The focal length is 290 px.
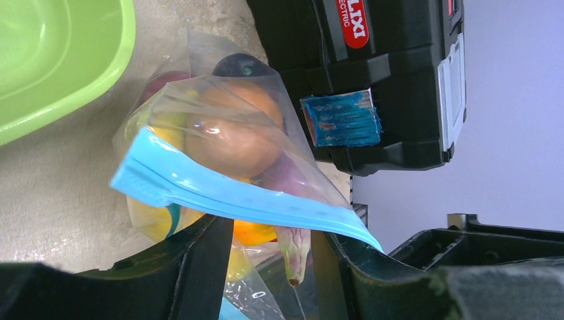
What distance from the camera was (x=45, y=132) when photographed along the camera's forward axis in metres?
0.211

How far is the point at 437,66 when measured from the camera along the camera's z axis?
0.923 ft

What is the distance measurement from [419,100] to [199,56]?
230 millimetres

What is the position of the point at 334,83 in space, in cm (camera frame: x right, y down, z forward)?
(5.3, -8.4, 31.0)

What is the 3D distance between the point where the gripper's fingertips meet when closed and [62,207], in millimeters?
184

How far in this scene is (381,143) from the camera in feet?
1.085

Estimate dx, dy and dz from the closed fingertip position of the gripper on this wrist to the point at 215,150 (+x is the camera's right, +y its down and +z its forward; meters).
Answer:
(-0.037, -0.031, 0.031)

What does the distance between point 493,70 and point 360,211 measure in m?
0.363

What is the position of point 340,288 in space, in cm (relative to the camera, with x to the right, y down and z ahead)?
(1.3, 3.1, 7.0)

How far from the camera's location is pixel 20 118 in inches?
5.62

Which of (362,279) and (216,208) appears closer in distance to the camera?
(362,279)

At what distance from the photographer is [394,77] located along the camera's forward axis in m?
0.289

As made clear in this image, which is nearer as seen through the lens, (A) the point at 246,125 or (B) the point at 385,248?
(A) the point at 246,125

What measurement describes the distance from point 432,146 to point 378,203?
1.140 ft

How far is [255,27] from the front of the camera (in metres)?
0.367

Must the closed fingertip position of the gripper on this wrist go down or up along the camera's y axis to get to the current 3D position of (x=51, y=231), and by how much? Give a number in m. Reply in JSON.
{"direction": "down", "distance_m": 0.030}

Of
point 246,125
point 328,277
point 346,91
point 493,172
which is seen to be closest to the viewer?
point 328,277

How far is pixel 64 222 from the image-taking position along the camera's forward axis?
22.4cm

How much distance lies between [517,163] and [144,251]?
58.0 centimetres

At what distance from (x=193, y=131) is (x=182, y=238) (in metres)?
0.097

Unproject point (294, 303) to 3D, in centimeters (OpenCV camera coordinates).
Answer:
(1.3, 19.7, 39.6)

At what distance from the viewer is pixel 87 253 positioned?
23.8 cm

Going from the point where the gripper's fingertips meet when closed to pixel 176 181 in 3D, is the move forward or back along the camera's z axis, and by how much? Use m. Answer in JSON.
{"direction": "back", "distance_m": 0.038}

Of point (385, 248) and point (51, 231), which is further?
point (385, 248)

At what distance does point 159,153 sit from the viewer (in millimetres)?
112

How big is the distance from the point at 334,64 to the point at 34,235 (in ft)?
0.980

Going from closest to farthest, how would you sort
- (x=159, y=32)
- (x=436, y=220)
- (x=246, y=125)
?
(x=246, y=125) → (x=159, y=32) → (x=436, y=220)
